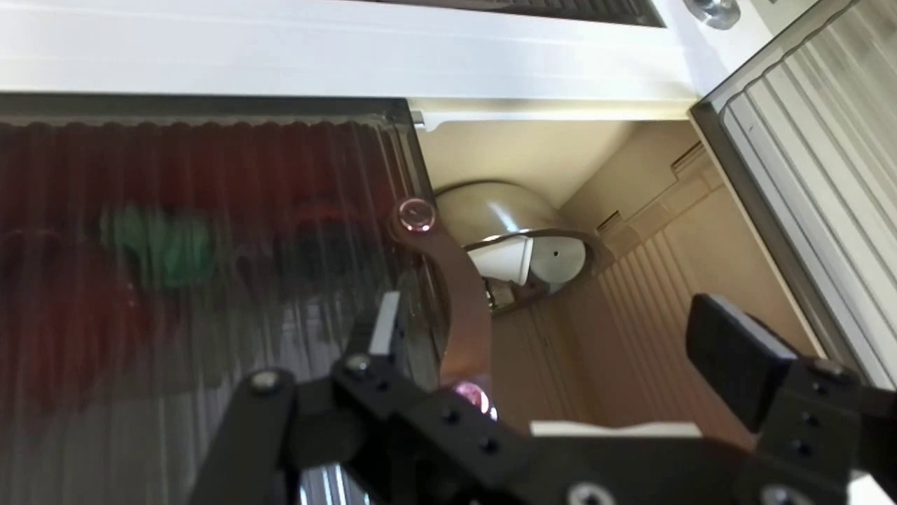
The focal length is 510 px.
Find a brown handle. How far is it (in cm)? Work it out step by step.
Position in the image: (418, 232)
Endpoints: (417, 198), (478, 385)
Apparent size = √((478 - 417)² + (385 - 198)²) = 197 px
True size ≈ 8.4 cm
Distance from the camera = focal length × true size / apparent size = 510 × 8.4 / 197 = 21.7 cm
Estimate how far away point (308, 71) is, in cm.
23.2
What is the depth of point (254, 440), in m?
0.091
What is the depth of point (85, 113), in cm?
20.4
